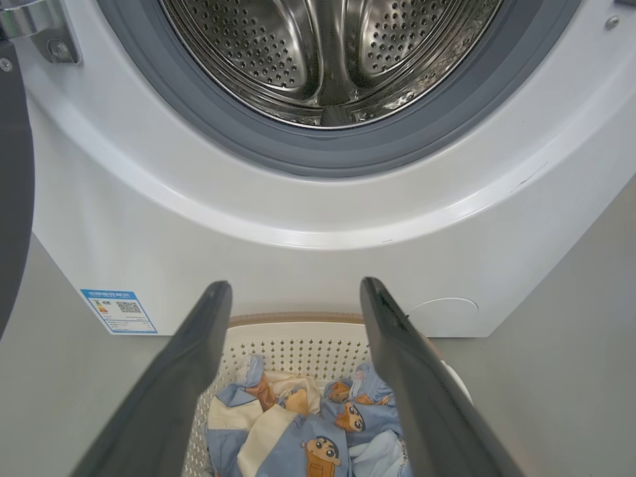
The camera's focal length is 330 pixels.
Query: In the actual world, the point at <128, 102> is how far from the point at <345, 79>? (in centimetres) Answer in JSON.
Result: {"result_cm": 36.5}
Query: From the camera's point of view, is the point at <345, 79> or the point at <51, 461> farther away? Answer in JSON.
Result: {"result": "point at <345, 79>"}
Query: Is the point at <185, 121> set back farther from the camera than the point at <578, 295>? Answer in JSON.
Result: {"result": false}
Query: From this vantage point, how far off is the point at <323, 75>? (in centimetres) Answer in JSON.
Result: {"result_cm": 50.2}
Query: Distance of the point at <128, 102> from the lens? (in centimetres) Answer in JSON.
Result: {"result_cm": 22.3}
